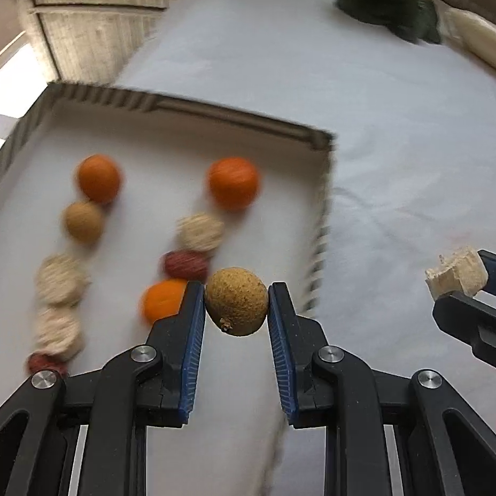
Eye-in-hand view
From this photo, how wide is the tan round fruit at <237, 296>?
-> 2.2 centimetres
From where this photo was taken, how far away is the tan round fruit at <237, 296>?
A. 15.8 centimetres
B. 10.8 centimetres
-> B
